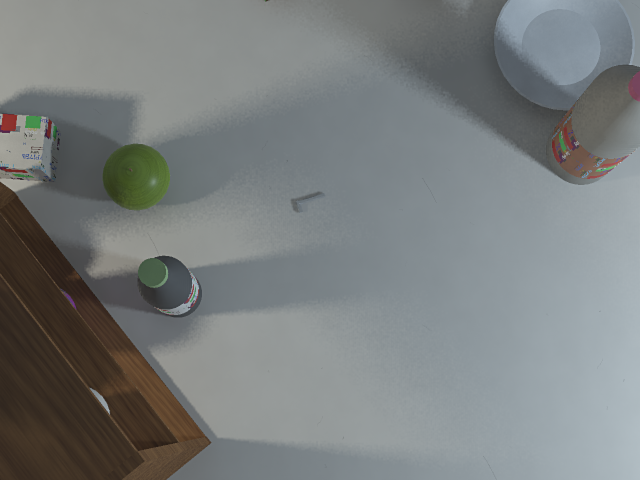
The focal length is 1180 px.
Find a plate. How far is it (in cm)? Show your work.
Pixel: (560, 46)
Endpoints: (496, 55), (633, 55)
Size in the image = 633 - 496 = 137 px
Real size ~ 17.4 cm
Distance = focal length * real size / size in the image = 1180 * 17.4 / 137 = 149.9 cm
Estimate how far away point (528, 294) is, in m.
1.475
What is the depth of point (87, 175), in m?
1.498
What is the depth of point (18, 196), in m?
1.494
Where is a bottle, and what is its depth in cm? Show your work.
Pixel: (169, 286)
Endpoints: (150, 304), (186, 268)
Size in the image = sqrt((186 - 150)**2 + (304 - 268)**2) = 51 px
Real size ~ 5.7 cm
Distance = focal length * real size / size in the image = 1180 * 5.7 / 51 = 131.9 cm
